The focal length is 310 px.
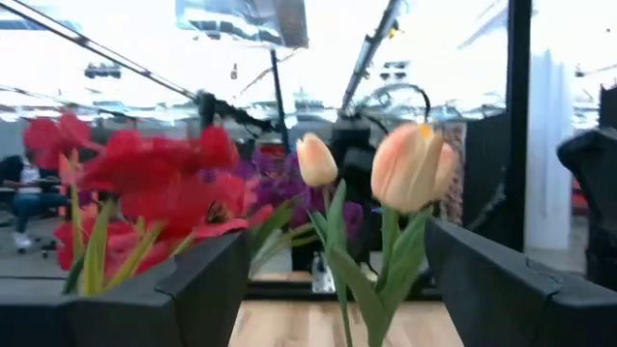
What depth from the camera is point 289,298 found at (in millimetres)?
698

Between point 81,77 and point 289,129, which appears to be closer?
point 289,129

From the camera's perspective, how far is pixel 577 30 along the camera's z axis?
10.777 ft

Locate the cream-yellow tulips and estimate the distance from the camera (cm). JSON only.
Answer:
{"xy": [410, 168], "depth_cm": 15.5}

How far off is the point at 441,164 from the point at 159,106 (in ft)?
15.567

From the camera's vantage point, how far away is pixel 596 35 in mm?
3292

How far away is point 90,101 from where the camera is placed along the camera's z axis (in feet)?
13.523

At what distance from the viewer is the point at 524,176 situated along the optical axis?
2.206 ft

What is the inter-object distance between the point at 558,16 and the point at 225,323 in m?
4.470

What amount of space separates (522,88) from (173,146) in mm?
768

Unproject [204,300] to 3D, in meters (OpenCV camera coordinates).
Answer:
(-0.023, 0.028, 0.069)

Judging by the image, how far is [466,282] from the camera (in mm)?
81

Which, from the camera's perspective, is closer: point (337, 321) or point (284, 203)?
point (284, 203)

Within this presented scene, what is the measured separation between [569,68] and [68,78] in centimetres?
594.5

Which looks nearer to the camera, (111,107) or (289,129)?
(289,129)

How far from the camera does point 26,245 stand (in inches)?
147.10

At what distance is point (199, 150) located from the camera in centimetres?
10.8

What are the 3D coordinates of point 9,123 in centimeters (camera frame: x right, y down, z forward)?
(-370.5, -62.2, 388.2)
